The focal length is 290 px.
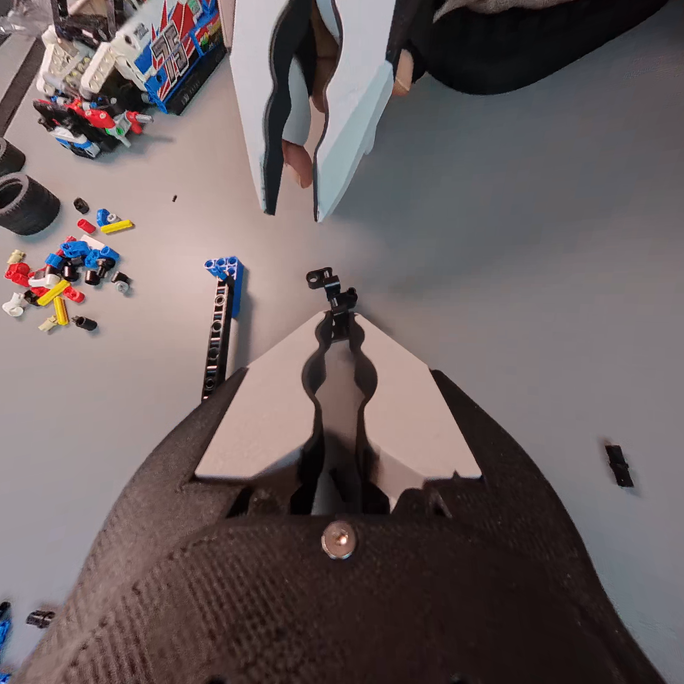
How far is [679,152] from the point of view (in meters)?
0.167

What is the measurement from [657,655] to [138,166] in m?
0.407

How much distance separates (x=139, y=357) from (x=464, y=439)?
0.626 ft

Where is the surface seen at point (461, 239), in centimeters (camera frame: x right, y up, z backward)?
(7.1, 6.1, -17.2)

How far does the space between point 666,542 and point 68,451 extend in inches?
11.44

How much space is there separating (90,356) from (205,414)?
0.538 ft

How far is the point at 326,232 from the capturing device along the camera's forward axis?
189 millimetres

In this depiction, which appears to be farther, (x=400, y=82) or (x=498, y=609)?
(x=400, y=82)

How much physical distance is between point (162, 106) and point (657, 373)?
15.39 inches

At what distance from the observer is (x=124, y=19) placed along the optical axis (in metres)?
0.222

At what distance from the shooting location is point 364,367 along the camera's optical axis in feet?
0.335

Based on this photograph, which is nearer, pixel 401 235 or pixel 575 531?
pixel 575 531

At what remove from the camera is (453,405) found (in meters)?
0.082

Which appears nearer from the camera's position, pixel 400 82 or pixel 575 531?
pixel 575 531

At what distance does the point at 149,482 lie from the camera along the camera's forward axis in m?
0.062

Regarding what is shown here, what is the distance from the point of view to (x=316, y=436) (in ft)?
0.241

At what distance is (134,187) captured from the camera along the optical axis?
0.232 metres

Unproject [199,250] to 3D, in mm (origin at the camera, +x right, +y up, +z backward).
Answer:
(-99, 64, -201)

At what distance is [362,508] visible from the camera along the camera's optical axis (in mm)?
134

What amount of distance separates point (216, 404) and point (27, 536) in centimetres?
17.2

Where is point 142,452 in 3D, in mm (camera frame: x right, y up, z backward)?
(-110, -62, -159)

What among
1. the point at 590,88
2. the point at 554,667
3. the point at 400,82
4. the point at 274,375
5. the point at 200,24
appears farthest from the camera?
the point at 200,24

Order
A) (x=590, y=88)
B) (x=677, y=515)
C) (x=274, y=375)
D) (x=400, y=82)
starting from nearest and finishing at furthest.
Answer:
1. (x=274, y=375)
2. (x=677, y=515)
3. (x=400, y=82)
4. (x=590, y=88)
